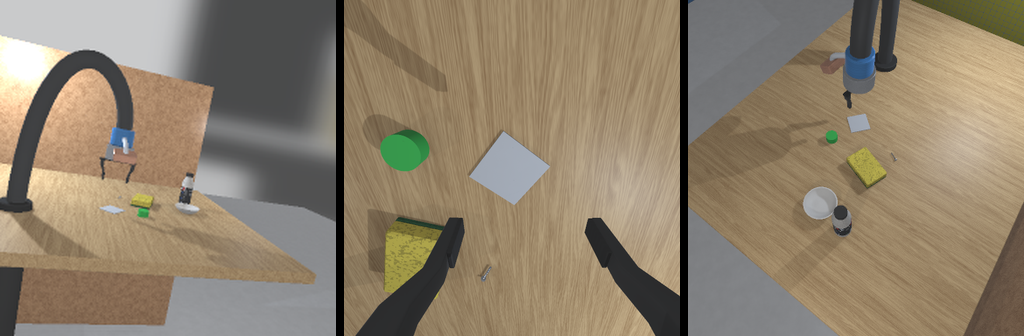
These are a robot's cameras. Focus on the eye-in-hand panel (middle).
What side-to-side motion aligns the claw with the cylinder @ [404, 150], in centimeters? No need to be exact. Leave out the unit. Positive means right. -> -10
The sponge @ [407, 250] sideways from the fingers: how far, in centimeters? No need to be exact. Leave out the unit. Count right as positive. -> -12
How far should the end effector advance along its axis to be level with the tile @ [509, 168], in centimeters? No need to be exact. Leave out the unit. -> 9
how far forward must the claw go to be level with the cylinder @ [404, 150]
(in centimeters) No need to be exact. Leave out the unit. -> 8
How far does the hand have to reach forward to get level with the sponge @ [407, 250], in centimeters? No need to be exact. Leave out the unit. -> 7
